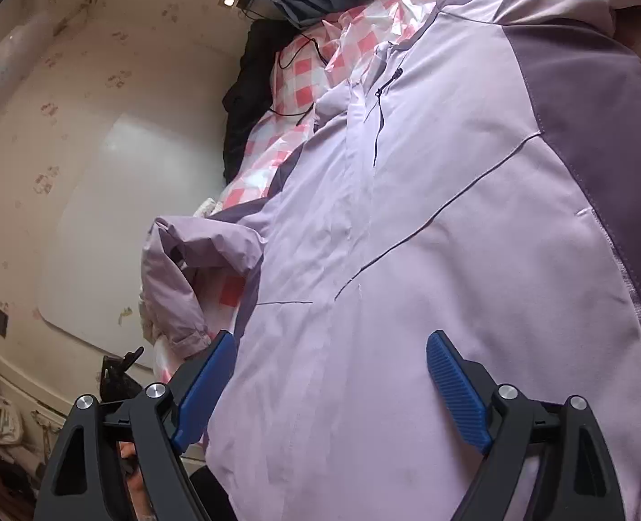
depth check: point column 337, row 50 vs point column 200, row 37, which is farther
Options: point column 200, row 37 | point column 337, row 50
point column 200, row 37
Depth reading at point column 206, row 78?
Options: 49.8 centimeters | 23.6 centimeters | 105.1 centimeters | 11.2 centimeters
105.1 centimeters
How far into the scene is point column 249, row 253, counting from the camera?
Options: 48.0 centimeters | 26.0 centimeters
48.0 centimeters
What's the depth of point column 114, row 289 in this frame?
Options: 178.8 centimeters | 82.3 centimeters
82.3 centimeters
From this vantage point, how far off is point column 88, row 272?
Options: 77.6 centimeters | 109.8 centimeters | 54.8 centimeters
77.6 centimeters
